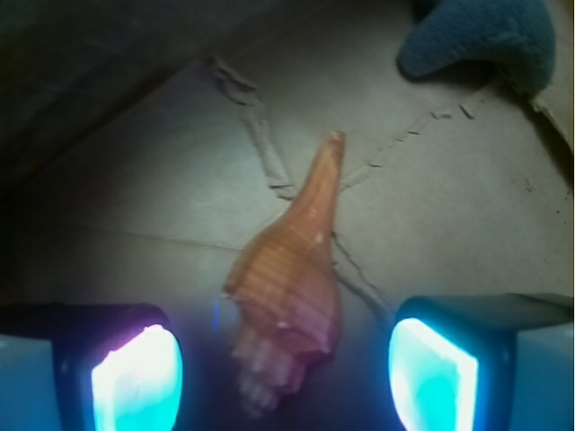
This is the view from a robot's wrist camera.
Question: Range to pixel x=385, y=72?
Answer: Around 14.8 cm.

Question: Range to pixel x=18, y=243?
Answer: Around 13.8 cm.

Question: Range to pixel x=354, y=164?
Answer: Around 14.0 cm.

Question: Range to pixel x=271, y=215?
Answer: Around 13.6 cm.

Question: Range to pixel x=193, y=223?
Answer: Around 13.8 cm.

Question: Range to pixel x=446, y=215?
Answer: Around 13.5 cm.

